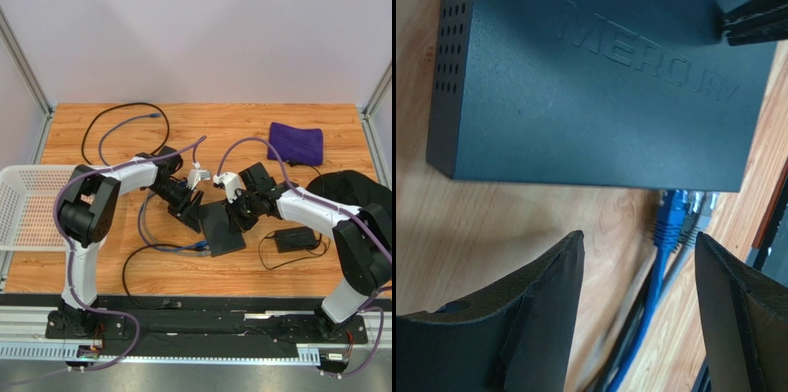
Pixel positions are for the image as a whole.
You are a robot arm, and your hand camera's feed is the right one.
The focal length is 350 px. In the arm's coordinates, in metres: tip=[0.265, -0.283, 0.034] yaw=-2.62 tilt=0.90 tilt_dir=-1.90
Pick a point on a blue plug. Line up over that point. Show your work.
Blue plug: at (667, 222)
Going straight down, the gripper lands at: (597, 224)
Offset right in the image ≈ 0.033 m
Offset up in the image ≈ -0.003 m
Image right, in the arm's axes = (cos(yaw), sin(yaw)) = (cos(-2.62), sin(-2.62)) = (-0.867, -0.498)
Image up, in the arm's axes = (-sin(yaw), cos(yaw)) = (0.498, -0.867)
Move = offset right × image right + offset up × image up = 0.033 × (-0.867, -0.498) + (-0.003) × (0.498, -0.867) = (-0.030, -0.014) m
Target = tip + move = (0.265, -0.283) + (-0.030, -0.014) = (0.235, -0.297) m
Length of the move = √((-0.030)² + (-0.014)²) = 0.033 m
Lined up before the move (within 0.02 m)? 0.033 ≥ 0.02, so no
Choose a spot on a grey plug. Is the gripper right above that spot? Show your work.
Grey plug: at (703, 219)
Going straight down, the gripper lands at: (597, 224)
Offset right in the image ≈ 0.067 m
Offset up in the image ≈ -0.012 m
Image right, in the arm's axes = (cos(yaw), sin(yaw)) = (cos(-2.62), sin(-2.62)) = (-0.867, -0.498)
Image up, in the arm's axes = (-sin(yaw), cos(yaw)) = (0.498, -0.867)
Move = offset right × image right + offset up × image up = 0.067 × (-0.867, -0.498) + (-0.012) × (0.498, -0.867) = (-0.064, -0.023) m
Target = tip + move = (0.265, -0.283) + (-0.064, -0.023) = (0.201, -0.306) m
Length of the move = √((-0.064)² + (-0.023)²) = 0.068 m
Lined up (within 0.02 m)? 0.068 ≥ 0.02, so no
